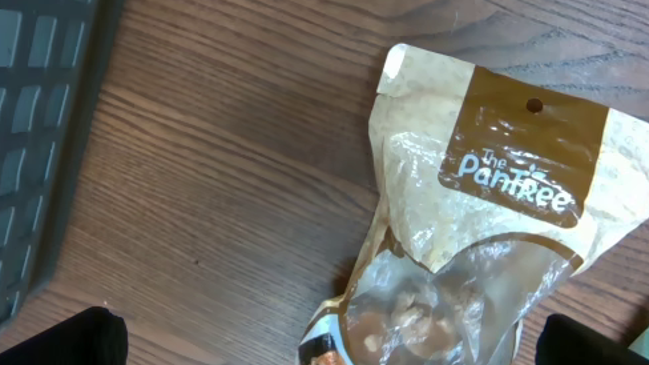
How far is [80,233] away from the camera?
0.324m

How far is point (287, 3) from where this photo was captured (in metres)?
0.258

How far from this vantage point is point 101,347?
8.9 cm

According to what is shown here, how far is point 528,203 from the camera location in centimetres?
21.3

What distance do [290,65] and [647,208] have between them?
0.208 m

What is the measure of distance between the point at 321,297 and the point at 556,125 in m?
0.177

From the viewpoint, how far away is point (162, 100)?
0.944 feet

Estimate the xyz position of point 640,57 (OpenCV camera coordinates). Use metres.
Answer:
(0.167, -0.066, 0.225)

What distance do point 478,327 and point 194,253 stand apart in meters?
0.192

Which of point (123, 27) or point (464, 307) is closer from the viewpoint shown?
point (464, 307)

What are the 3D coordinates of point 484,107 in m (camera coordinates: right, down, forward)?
(0.079, -0.037, 0.213)

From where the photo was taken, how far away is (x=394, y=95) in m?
0.224

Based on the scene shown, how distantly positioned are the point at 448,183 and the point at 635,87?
0.375 feet

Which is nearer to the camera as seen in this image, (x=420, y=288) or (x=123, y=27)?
(x=420, y=288)

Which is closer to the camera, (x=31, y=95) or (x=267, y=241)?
(x=31, y=95)

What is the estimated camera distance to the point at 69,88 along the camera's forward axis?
0.251 meters

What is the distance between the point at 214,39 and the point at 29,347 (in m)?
0.232

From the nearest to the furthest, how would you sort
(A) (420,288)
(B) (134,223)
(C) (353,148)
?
(A) (420,288), (C) (353,148), (B) (134,223)

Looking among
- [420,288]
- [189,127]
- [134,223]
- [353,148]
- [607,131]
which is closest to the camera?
[607,131]

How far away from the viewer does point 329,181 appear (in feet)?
0.902

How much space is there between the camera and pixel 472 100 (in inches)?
8.42

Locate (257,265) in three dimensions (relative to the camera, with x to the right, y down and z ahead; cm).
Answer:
(-4.6, 5.7, 29.8)

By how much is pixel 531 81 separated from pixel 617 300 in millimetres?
139
